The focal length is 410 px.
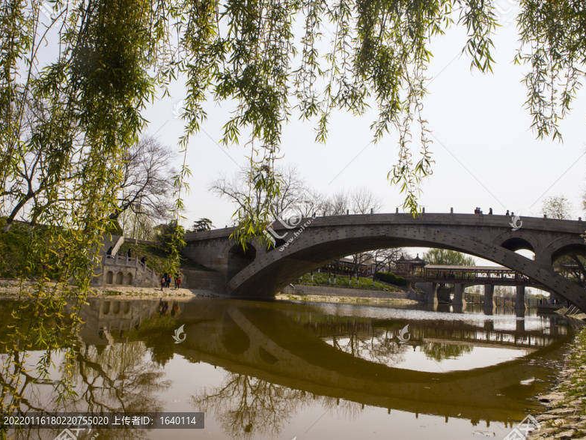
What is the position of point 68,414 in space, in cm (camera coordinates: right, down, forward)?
(-205, 177, 372)

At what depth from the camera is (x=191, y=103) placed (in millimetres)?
3093

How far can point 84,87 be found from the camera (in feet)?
9.13

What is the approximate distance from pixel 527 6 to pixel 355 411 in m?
4.46

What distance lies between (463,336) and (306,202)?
32.6 meters

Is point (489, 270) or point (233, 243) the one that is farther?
point (489, 270)

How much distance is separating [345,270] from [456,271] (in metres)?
16.4

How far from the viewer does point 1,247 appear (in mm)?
2495

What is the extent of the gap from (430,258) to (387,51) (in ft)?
257

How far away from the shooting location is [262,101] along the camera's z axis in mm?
2918

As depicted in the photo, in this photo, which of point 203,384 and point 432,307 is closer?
point 203,384

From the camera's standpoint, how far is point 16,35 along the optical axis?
2.65 metres

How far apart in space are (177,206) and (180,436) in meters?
2.20

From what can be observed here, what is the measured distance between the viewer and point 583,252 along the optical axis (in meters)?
23.3

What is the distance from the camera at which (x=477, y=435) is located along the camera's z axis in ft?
13.7

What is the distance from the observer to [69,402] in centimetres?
402

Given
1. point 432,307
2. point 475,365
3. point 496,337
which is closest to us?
point 475,365

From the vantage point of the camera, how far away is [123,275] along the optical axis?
2513 cm

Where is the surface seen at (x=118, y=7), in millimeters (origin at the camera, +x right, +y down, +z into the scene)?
(-1236, -1506, 2896)

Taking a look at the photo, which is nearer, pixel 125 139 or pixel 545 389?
pixel 125 139

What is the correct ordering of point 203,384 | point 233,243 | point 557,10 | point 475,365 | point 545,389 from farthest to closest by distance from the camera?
point 233,243, point 475,365, point 545,389, point 203,384, point 557,10

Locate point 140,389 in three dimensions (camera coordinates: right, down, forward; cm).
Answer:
(-176, 195, 471)

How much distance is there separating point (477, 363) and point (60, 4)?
9233 millimetres
